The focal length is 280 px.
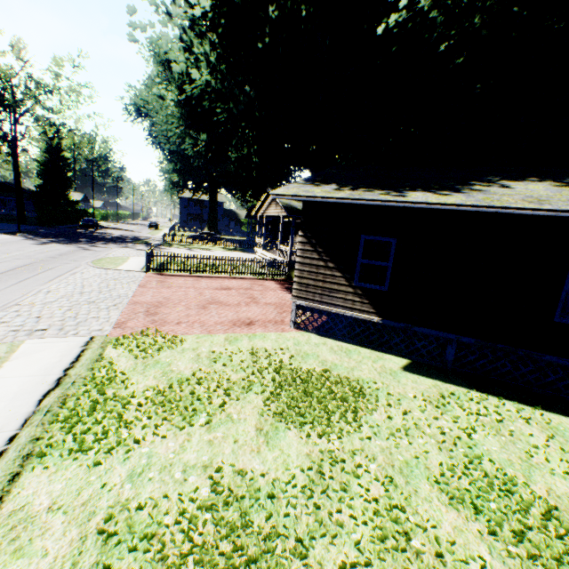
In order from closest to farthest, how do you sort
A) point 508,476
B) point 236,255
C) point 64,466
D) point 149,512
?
point 149,512 < point 64,466 < point 508,476 < point 236,255

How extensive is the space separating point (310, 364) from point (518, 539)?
4833 mm

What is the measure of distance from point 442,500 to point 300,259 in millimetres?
7144

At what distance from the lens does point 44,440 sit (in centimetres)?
430

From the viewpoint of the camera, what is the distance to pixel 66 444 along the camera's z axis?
14.1ft

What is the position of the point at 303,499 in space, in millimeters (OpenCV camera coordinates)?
(256, 2876, 3811)

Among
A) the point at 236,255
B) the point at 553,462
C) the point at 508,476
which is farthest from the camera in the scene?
the point at 236,255

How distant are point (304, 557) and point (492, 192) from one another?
8553mm

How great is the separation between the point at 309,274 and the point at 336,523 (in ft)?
23.0

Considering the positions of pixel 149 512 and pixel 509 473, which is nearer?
pixel 149 512

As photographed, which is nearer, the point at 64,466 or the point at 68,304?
the point at 64,466

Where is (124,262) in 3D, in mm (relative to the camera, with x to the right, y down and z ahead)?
(-10708, -1453, 18984)

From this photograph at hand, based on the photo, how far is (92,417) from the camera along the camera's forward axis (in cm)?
480

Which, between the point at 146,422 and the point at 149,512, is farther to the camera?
the point at 146,422

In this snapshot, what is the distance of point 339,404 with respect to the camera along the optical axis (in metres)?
5.96

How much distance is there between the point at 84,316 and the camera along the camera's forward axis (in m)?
9.15

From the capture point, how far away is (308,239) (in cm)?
955

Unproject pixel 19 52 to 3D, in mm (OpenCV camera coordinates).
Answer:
(-29937, -26126, 32094)

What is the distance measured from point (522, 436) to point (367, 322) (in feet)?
14.7

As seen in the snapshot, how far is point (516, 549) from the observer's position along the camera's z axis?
11.4 feet

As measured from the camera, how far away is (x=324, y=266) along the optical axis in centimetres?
945

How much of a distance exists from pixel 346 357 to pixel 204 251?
2636 centimetres

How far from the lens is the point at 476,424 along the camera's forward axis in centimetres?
582
